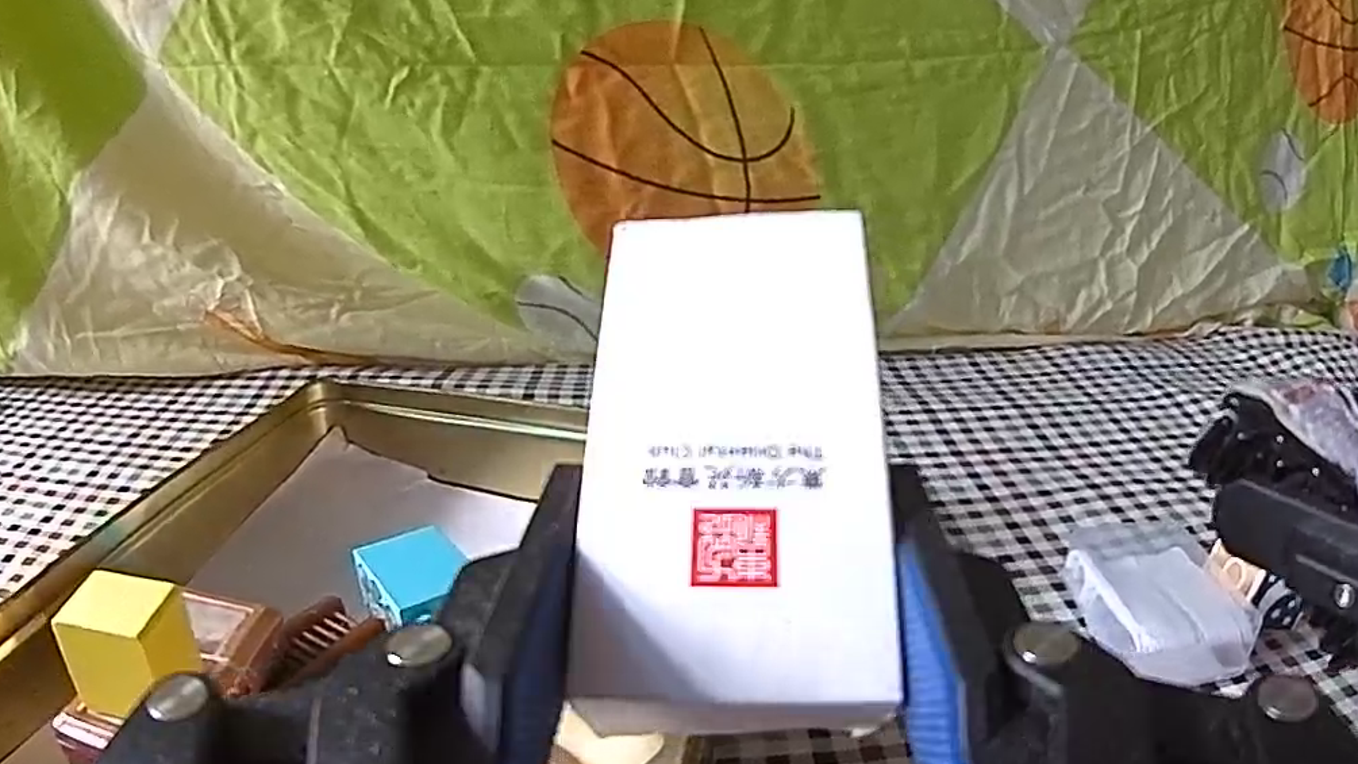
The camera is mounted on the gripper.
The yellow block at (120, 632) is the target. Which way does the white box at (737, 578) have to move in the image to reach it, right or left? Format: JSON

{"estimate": "left"}

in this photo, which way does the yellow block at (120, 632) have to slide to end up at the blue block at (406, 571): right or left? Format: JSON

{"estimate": "right"}

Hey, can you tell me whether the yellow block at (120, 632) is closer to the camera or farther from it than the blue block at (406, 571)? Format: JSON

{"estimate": "closer"}

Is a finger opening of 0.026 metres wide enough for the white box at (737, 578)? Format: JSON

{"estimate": false}

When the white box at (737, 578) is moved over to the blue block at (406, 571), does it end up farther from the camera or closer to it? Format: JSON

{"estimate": "farther"}

